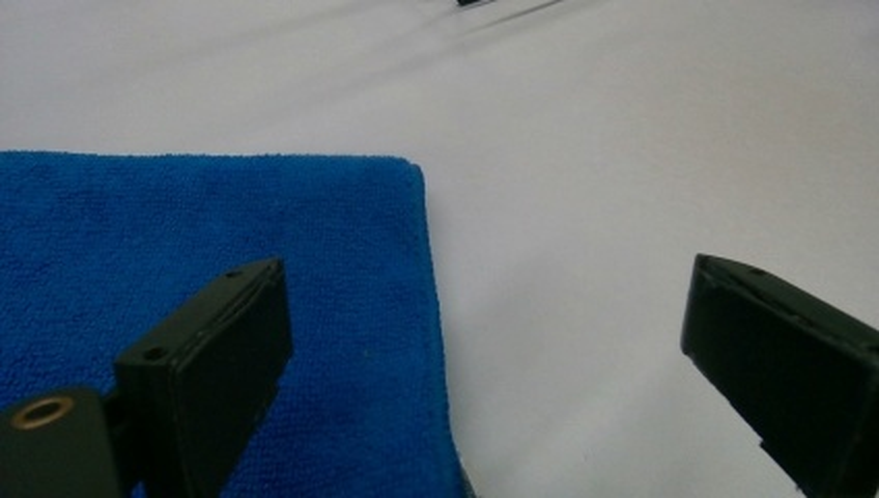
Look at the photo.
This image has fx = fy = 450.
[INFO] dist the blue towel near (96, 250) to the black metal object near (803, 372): 7.1 inches
